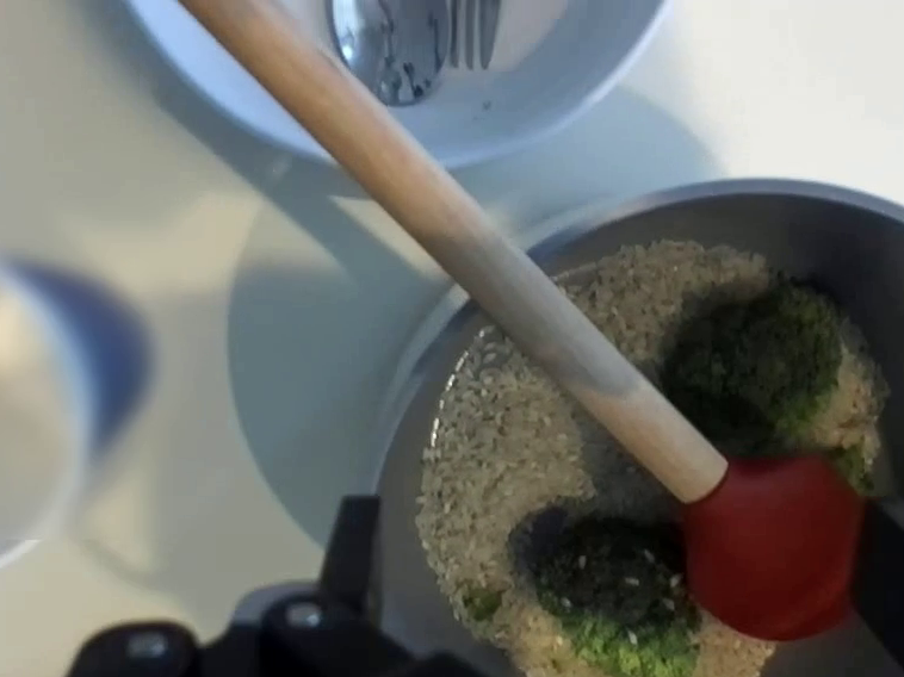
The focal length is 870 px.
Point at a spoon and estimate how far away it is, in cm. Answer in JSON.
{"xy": [400, 73], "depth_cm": 29.2}
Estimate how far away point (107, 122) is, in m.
0.31
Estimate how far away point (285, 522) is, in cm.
33.8
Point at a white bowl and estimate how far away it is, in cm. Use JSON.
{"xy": [569, 39], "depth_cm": 29.2}
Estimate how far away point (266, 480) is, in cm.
33.5
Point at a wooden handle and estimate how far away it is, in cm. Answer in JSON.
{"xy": [341, 115], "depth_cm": 16.6}
